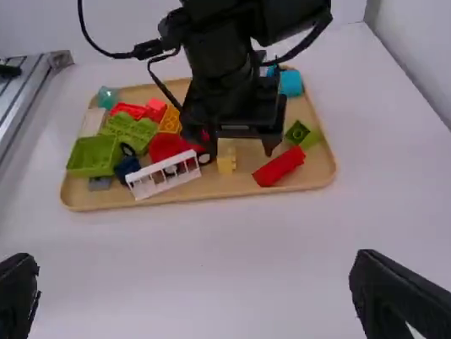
In the left-right direction, how far is the green box at (95, 155) from the fingers in inches?
Answer:
left 6
Compared with the jaws, is the wooden tray at (317, 173) on the left or the right?
Answer:
right
Along the gripper's pointing direction, how far is the fingertip plane from the wooden tray at (317, 173) in inches? Number only.
Answer:
12
Would a 8 inches advance of the TCP along its approach vector fall short of the green box at (95, 155)? True or false?
Answer:
true
